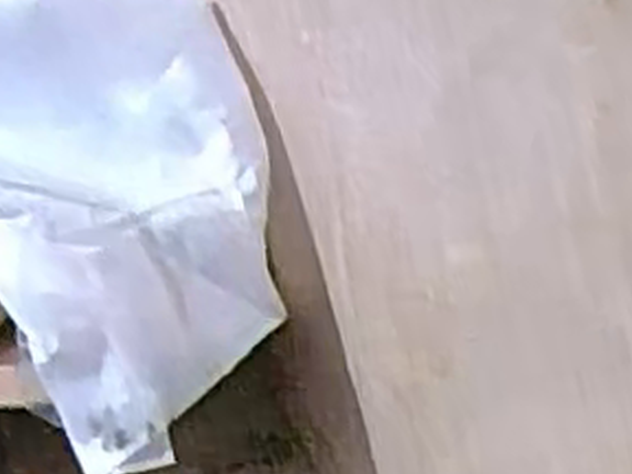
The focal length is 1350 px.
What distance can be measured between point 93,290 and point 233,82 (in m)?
0.171

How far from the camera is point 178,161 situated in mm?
857

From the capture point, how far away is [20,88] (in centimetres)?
86.4

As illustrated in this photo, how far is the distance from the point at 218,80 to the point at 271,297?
0.142 meters

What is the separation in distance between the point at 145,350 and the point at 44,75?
210mm

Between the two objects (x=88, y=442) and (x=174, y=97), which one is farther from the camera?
(x=174, y=97)

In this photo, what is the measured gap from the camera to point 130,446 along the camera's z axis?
2.525 feet

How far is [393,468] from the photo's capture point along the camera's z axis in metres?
0.848

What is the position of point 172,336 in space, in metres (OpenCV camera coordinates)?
(-0.081, 0.056, 0.759)

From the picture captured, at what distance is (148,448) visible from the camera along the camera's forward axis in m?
0.768

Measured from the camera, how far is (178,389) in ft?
2.499

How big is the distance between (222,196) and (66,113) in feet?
0.412

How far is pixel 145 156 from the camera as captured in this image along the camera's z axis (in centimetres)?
86.3

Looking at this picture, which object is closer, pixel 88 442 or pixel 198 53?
pixel 88 442

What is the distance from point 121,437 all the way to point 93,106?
0.723 ft

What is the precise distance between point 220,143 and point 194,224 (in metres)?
0.062

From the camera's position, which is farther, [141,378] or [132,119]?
[132,119]

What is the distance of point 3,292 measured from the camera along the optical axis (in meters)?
0.782

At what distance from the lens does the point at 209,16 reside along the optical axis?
0.901 metres

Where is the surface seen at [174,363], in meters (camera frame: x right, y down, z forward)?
(-0.080, 0.071, 0.759)

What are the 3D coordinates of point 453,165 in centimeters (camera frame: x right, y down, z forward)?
(7.1, -3.7, 70.5)
